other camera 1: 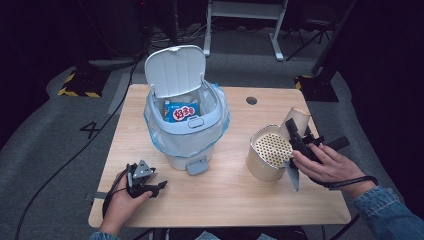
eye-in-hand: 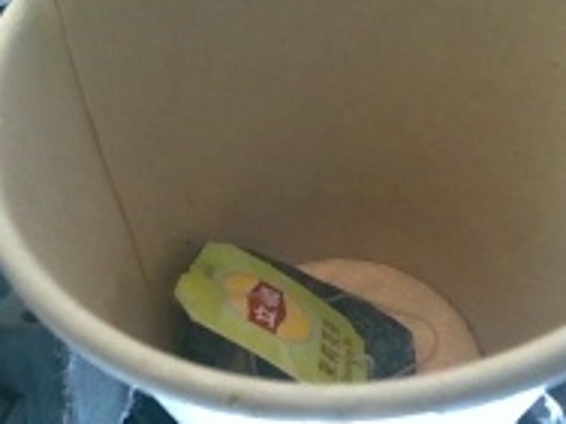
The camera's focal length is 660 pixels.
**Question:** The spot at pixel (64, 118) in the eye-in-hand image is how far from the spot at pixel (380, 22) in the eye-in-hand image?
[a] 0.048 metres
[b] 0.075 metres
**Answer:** [a]

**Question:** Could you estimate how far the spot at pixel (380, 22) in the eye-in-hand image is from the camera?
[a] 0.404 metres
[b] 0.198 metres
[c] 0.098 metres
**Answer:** [c]

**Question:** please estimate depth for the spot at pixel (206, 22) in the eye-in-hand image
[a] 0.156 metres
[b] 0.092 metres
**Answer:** [b]

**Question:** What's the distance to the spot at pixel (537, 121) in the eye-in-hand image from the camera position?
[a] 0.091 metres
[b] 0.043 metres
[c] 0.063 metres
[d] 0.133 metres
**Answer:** [a]

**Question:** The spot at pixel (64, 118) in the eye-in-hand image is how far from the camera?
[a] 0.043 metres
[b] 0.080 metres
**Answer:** [b]

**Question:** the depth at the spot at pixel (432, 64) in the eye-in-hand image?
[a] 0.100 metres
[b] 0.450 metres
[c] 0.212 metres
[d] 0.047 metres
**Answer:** [a]

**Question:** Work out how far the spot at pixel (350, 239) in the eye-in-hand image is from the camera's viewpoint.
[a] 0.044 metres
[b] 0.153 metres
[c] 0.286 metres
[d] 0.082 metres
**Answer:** [b]

